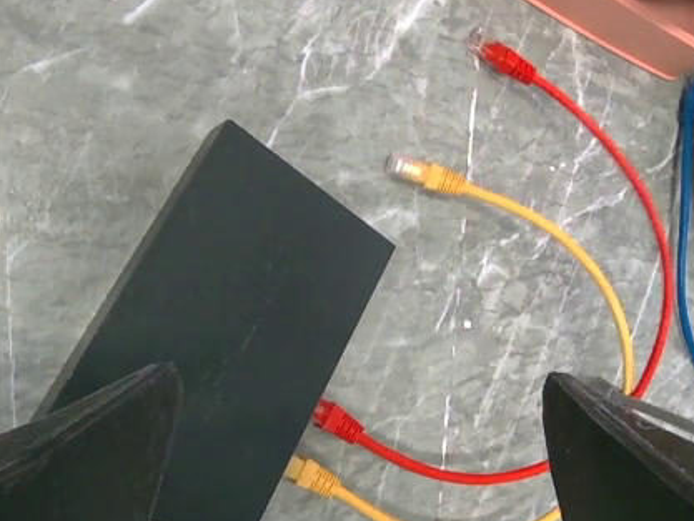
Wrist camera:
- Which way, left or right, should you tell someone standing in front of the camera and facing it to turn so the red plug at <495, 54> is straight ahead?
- Left.
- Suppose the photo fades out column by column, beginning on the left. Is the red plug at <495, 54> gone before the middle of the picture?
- No.
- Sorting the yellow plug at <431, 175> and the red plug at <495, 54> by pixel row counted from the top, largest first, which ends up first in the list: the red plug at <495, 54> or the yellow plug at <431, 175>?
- The yellow plug.
